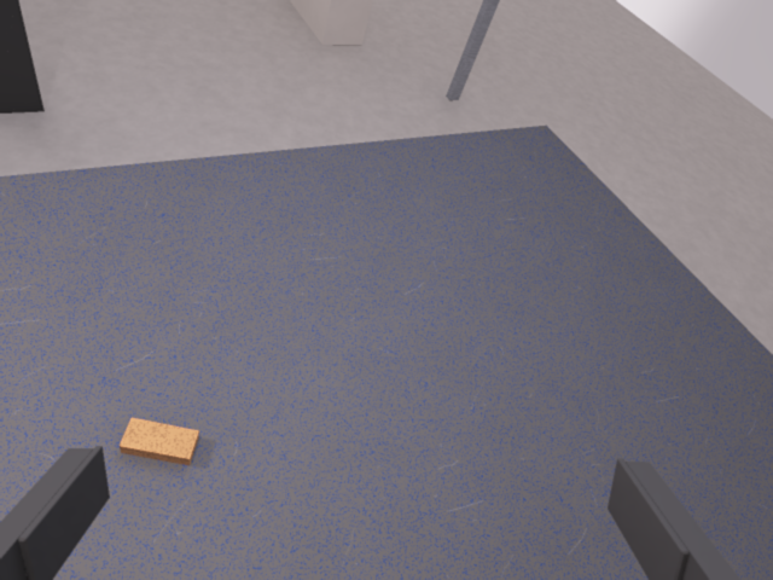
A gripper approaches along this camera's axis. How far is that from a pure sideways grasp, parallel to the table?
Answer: around 47°
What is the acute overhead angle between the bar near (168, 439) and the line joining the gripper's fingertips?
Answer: around 4°
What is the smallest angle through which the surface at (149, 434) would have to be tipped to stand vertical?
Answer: around 90°
